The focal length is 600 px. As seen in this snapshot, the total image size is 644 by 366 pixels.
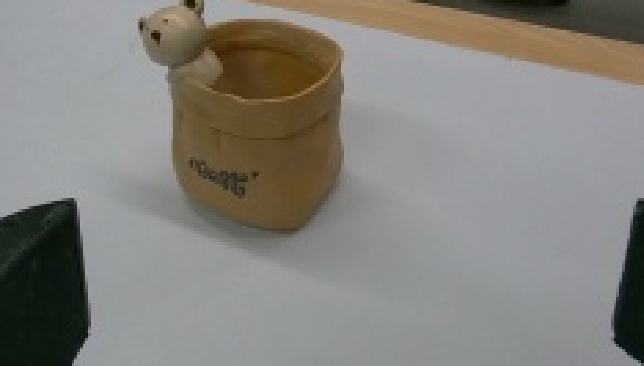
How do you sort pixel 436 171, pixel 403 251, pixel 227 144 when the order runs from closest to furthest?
pixel 227 144 → pixel 403 251 → pixel 436 171

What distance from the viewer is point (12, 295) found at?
70mm

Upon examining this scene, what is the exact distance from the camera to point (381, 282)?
263 millimetres

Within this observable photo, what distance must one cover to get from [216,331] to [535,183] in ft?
0.581

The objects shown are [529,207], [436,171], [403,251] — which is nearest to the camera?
[403,251]

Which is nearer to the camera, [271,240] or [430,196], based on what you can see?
[271,240]

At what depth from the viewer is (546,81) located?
383 millimetres

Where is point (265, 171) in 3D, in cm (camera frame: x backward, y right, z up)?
(-25.8, -2.5, 0.5)

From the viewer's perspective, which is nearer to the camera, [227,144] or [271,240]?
[227,144]

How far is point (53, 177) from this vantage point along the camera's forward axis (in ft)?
1.053

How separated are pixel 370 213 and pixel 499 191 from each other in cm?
6.7

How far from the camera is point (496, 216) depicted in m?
0.293

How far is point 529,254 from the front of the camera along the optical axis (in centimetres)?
27.4

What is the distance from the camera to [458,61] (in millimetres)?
403

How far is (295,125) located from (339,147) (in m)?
0.048

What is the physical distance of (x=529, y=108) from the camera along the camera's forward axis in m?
0.361

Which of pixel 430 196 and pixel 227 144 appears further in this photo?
pixel 430 196

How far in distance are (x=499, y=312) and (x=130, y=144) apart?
219 mm

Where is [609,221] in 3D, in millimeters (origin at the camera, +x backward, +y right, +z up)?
(-289, 136, -18)

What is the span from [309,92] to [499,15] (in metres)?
1.634

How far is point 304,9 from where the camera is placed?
1.656 ft

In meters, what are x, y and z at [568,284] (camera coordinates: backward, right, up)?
(-0.260, 0.105, -0.044)

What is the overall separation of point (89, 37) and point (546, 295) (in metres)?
0.363
